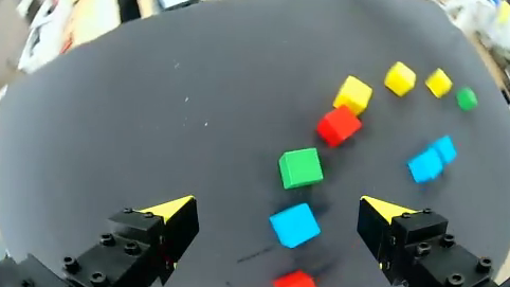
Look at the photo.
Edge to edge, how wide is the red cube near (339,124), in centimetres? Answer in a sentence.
I'd put it at 3.8 cm.

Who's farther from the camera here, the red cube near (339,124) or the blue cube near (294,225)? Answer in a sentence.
The red cube is further away.

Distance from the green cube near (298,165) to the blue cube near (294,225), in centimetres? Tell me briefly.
Approximately 5.0 cm.

